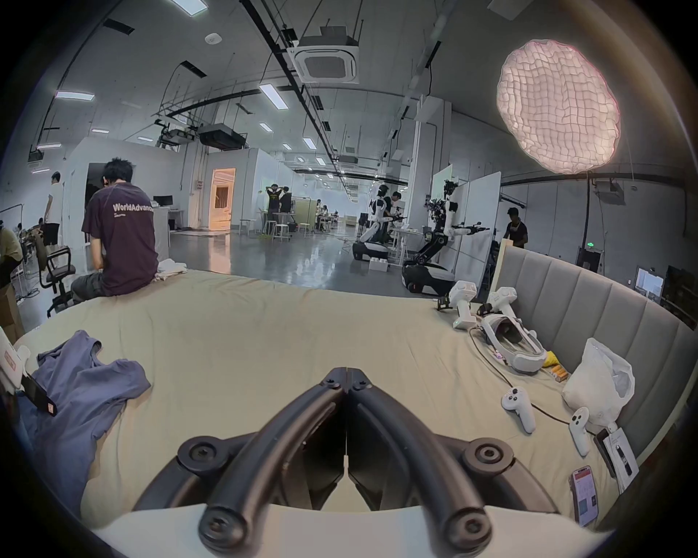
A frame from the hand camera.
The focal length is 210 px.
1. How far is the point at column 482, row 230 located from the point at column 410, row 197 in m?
The distance is about 3.49 m.
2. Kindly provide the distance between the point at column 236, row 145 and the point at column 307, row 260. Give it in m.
Best guess: 5.31 m.
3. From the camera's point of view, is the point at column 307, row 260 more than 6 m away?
no
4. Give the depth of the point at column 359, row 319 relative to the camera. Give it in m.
Its depth is about 0.72 m.
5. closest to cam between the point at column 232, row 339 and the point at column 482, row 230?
The point at column 232, row 339 is closer to the camera.
